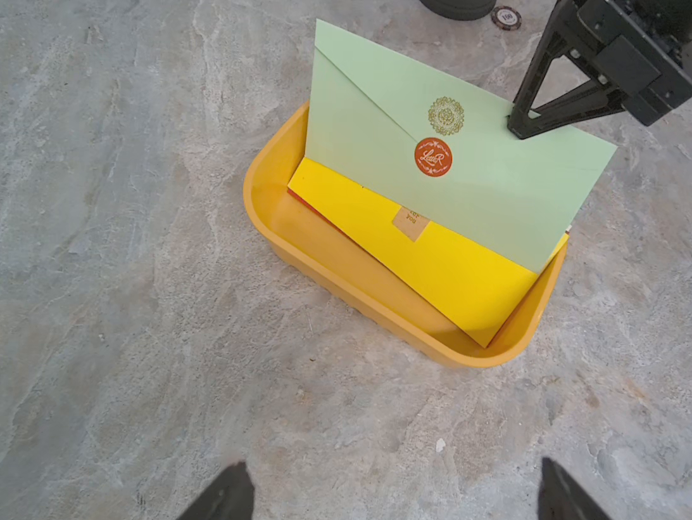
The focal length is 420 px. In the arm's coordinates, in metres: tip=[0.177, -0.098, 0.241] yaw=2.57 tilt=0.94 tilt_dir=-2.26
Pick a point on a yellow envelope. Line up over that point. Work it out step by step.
Yellow envelope: at (431, 266)
Spot straight below the gripper: (349, 466)
Error right in the picture ≈ 0.062 m
Error up in the picture ≈ 0.137 m
Picture right, in the arm's axes = (cos(yaw), sin(yaw)) = (cos(2.57), sin(2.57)) = (-0.841, 0.541)
Picture up, in the arm's axes = (-sin(yaw), cos(yaw)) = (-0.541, -0.841)
Move = error right × picture right + error up × picture up = 0.062 × (-0.841, 0.541) + 0.137 × (-0.541, -0.841) = (-0.126, -0.082) m
New position = tip + move = (0.177, -0.098) + (-0.126, -0.082) = (0.051, -0.180) m
Distance to move = √((-0.126)² + (-0.082)²) = 0.150 m
Lined up before the move (within 0.02 m)? 0.150 ≥ 0.02, so no
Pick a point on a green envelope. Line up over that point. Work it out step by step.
Green envelope: at (463, 181)
Spot straight below the gripper: (349, 466)
Error right in the picture ≈ 0.075 m
Error up in the picture ≈ 0.180 m
Picture right, in the arm's axes = (cos(yaw), sin(yaw)) = (cos(2.57), sin(2.57)) = (-0.841, 0.541)
Picture up, in the arm's axes = (-sin(yaw), cos(yaw)) = (-0.541, -0.841)
Move = error right × picture right + error up × picture up = 0.075 × (-0.841, 0.541) + 0.180 × (-0.541, -0.841) = (-0.160, -0.111) m
New position = tip + move = (0.177, -0.098) + (-0.160, -0.111) = (0.017, -0.209) m
Distance to move = √((-0.160)² + (-0.111)²) = 0.195 m
Lined up before the move (within 0.02 m)? 0.195 ≥ 0.02, so no
